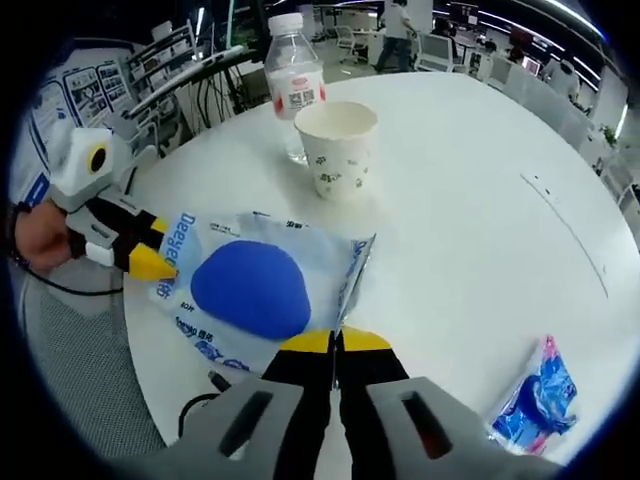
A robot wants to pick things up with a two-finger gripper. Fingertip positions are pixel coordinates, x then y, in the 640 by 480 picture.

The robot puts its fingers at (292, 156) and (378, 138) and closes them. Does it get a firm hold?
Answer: Yes

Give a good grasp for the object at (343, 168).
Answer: [[289, 149], [386, 143]]

